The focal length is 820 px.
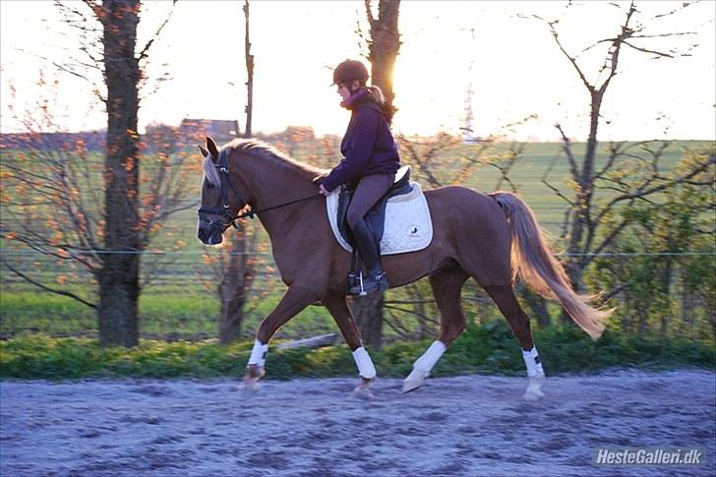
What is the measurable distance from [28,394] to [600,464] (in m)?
4.70

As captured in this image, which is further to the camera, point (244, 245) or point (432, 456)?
point (244, 245)

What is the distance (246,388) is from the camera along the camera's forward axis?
269 inches

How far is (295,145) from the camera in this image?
421 inches

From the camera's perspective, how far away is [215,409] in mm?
6379

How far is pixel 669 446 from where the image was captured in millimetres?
5645

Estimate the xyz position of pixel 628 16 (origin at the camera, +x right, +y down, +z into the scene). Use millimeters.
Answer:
(3434, -2817, 10359)

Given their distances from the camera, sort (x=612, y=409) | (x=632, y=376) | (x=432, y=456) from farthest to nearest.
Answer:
(x=632, y=376)
(x=612, y=409)
(x=432, y=456)

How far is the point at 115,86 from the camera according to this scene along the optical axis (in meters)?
9.62

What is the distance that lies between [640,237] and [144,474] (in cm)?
737

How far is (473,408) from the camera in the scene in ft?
21.2

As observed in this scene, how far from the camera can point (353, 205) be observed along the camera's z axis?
674cm

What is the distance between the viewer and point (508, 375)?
7879 mm

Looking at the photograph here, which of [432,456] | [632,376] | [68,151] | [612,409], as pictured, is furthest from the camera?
[68,151]

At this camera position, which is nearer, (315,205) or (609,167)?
(315,205)

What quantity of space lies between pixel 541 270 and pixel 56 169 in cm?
578

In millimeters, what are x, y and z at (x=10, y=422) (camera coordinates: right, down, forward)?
(-2580, 1365, 6066)

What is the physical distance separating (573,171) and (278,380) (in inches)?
205

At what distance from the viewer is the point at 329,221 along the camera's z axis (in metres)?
6.91

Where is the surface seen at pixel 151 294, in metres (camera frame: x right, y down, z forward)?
(-4.02, 1.09, 15.95)

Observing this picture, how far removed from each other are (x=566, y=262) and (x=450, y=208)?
12.3ft

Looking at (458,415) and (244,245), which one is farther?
(244,245)

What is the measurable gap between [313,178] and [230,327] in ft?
13.7
